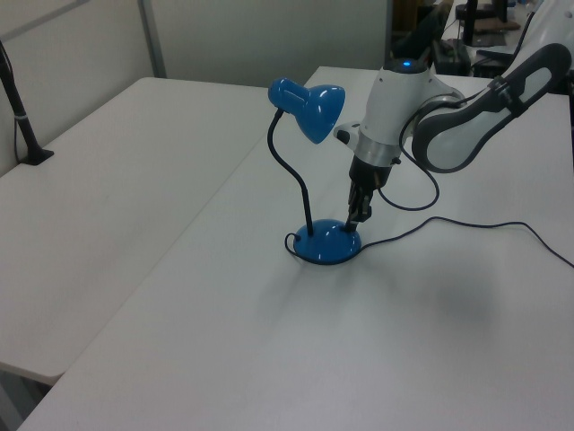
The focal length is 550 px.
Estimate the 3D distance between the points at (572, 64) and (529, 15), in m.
0.101
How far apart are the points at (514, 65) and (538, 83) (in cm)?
4.2
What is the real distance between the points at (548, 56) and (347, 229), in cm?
48.7
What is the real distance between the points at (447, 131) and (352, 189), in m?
0.271
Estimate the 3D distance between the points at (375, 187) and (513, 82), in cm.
30.7
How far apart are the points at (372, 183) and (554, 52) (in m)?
0.363
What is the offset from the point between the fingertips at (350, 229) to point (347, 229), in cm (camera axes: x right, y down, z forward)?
-0.7, 0.0, -1.1
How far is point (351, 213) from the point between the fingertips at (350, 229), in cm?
5.4
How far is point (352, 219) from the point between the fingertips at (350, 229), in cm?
6.8
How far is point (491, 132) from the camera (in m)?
0.834
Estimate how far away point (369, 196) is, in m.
1.023
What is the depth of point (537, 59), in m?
0.781
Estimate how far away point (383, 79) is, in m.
0.897
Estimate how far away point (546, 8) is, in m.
0.801
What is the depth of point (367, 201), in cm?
102.6
